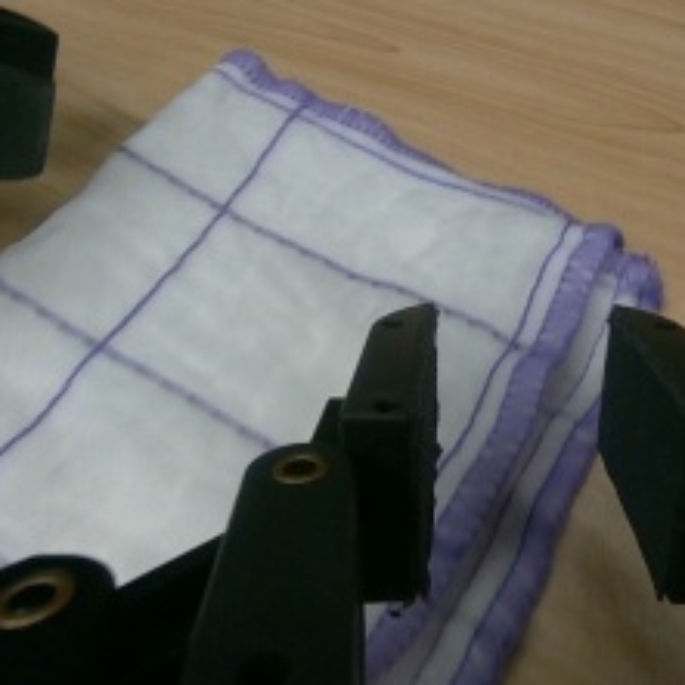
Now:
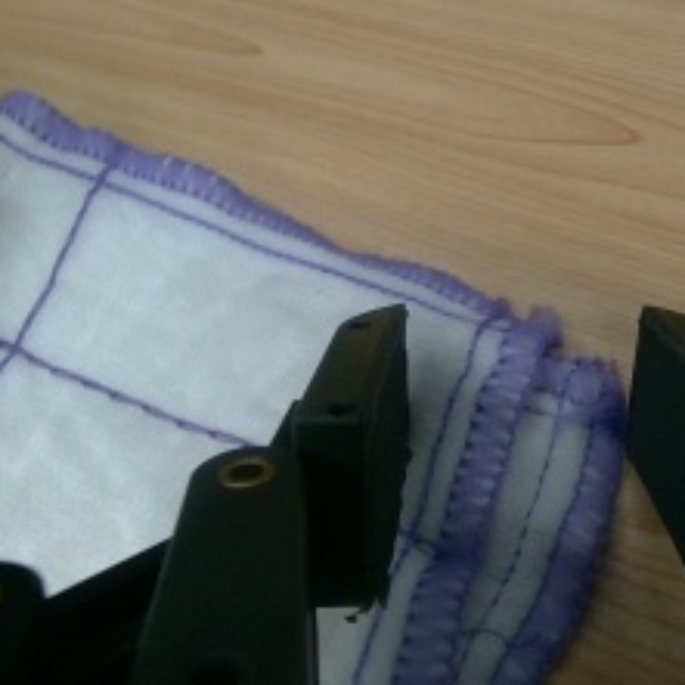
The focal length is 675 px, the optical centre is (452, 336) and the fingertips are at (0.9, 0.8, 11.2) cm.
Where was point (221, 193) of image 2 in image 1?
[384, 134]
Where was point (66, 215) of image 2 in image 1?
[269, 130]
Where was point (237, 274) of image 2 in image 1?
[393, 186]
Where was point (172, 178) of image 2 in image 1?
[349, 119]
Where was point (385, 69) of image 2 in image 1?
[494, 69]
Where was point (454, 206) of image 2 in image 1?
[545, 161]
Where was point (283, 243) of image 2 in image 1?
[426, 169]
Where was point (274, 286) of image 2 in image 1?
[419, 196]
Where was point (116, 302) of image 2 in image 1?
[306, 191]
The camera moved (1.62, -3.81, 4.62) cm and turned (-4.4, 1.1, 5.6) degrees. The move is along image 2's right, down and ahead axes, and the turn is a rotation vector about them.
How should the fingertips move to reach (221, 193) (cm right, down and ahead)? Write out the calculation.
Match in image 1: (384, 134)
Lens distortion: small
With the camera's turn undone = (384, 134) rotated by (4.4, -1.1, -5.6) degrees = (346, 84)
Parallax in x = 346 - 221 = 125 px
Pixels from centre = 346 - 452 = -106 px
Depth = (focal length * move right - pixels from centre * move ahead) / parallax = (675 * 1.62 - (-106) * 4.62) / 125 = (1093.5 - (-489.72)) / 125 = 1583.22 / 125 = 12.7 cm
Right of the camera = (x - centre x) * depth / focal length = (221 - 452) * 12.7 / 675 = -4.3 cm
Down from the camera = (y - centre y) * depth / focal length = (193 - 336) * 12.7 / 675 = -2.7 cm
From the fingertips = (right, down, depth) - fingertips = (-4.3, -2.7, 12.7) - (0.9, 0.8, 11.2) = (-5.2, -3.5, 1.5) cm
Between the fingers? no
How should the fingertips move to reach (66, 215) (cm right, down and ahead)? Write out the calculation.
Match in image 1: (269, 130)
Lens distortion: small
With the camera's turn undone = (269, 130) rotated by (4.4, -1.1, -5.6) degrees = (228, 91)
Parallax in x = 228 - 66 = 162 px
Pixels from centre = 228 - 452 = -224 px
Depth = (focal length * move right - pixels from centre * move ahead) / parallax = (675 * 1.62 - (-224) * 4.62) / 162 = (1093.5 - (-1034.88)) / 162 = 2128.38 / 162 = 13.1 cm
Right of the camera = (x - centre x) * depth / focal length = (66 - 452) * 13.1 / 675 = -7.5 cm
Down from the camera = (y - centre y) * depth / focal length = (215 - 336) * 13.1 / 675 = -2.3 cm
From the fingertips = (right, down, depth) - fingertips = (-7.5, -2.3, 13.1) - (0.9, 0.8, 11.2) = (-8.4, -3.1, 1.9) cm
Between the fingers? no
